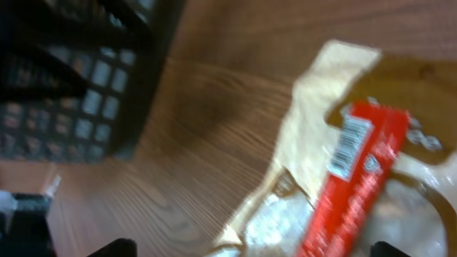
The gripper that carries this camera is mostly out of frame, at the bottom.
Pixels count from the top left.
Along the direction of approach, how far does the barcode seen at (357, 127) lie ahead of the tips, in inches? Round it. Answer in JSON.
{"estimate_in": 3}
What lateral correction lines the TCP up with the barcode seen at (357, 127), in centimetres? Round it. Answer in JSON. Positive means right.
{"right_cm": 6}
